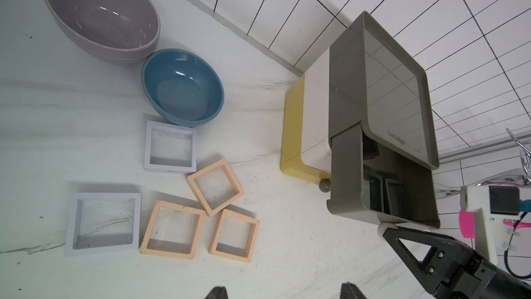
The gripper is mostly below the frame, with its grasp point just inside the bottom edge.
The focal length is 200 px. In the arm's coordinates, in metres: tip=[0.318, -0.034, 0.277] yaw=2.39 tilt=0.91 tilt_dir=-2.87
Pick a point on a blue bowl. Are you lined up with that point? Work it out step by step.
Blue bowl: pixel (180, 81)
Going straight down, the gripper lands at: (183, 255)
Offset right in the image ≈ -0.036 m
Offset up in the image ≈ 0.264 m
Image right, in the arm's axes = (cos(yaw), sin(yaw)) = (cos(2.39), sin(2.39)) = (-0.731, 0.683)
Image up, in the arm's axes = (-sin(yaw), cos(yaw)) = (-0.683, -0.731)
Move = offset right * image right + offset up * image up = -0.036 * (-0.731, 0.683) + 0.264 * (-0.683, -0.731) = (-0.154, -0.218) m
Goal = tip + move = (0.318, -0.034) + (-0.154, -0.218) = (0.164, -0.252) m
Length of the move = sqrt((-0.154)^2 + (-0.218)^2) = 0.267 m
Lined up (within 0.02 m)? 0.267 >= 0.02, so no
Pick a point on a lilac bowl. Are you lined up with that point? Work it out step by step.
Lilac bowl: pixel (114, 27)
Going straight down, the gripper lands at: (183, 255)
Offset right in the image ≈ -0.132 m
Offset up in the image ≈ 0.309 m
Image right, in the arm's axes = (cos(yaw), sin(yaw)) = (cos(2.39), sin(2.39)) = (-0.731, 0.683)
Image up, in the arm's axes = (-sin(yaw), cos(yaw)) = (-0.683, -0.731)
Move = offset right * image right + offset up * image up = -0.132 * (-0.731, 0.683) + 0.309 * (-0.683, -0.731) = (-0.115, -0.316) m
Goal = tip + move = (0.318, -0.034) + (-0.115, -0.316) = (0.203, -0.350) m
Length of the move = sqrt((-0.115)^2 + (-0.316)^2) = 0.336 m
Lined up (within 0.02 m)? 0.336 >= 0.02, so no
